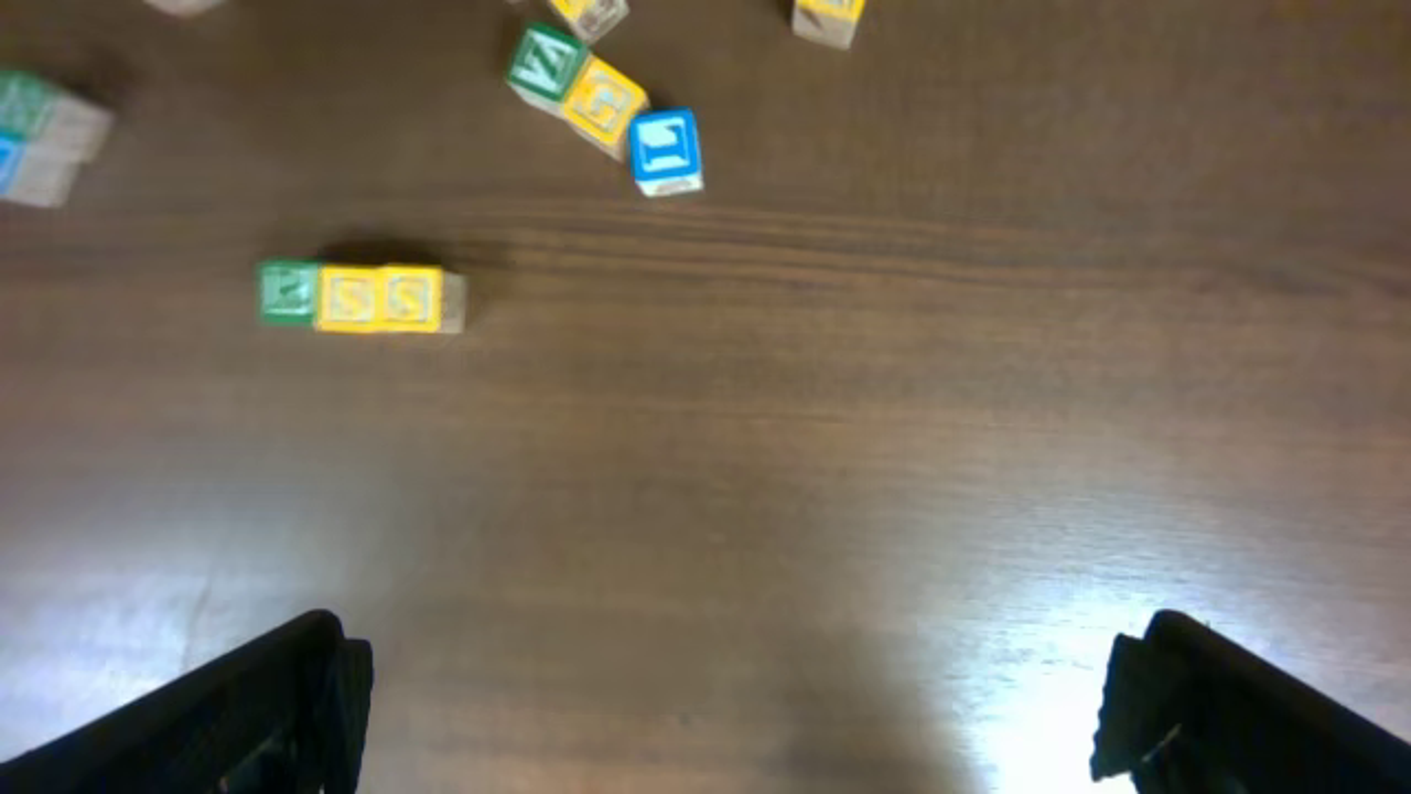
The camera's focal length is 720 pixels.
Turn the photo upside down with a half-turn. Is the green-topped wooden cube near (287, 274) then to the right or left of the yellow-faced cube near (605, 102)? right
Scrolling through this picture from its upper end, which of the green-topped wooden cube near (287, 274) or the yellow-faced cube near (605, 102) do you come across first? the yellow-faced cube
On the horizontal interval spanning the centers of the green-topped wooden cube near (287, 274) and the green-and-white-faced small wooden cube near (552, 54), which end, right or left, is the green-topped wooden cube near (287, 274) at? left
